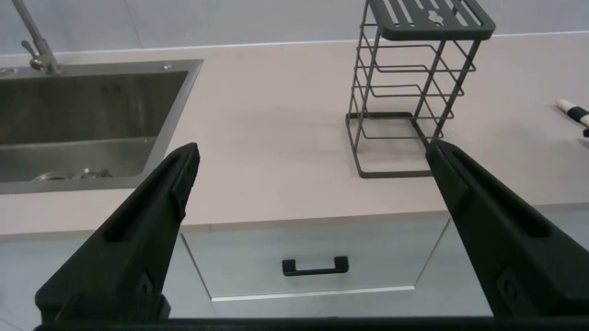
The distance between the lens and pixel <529, 195> is 40 cm.
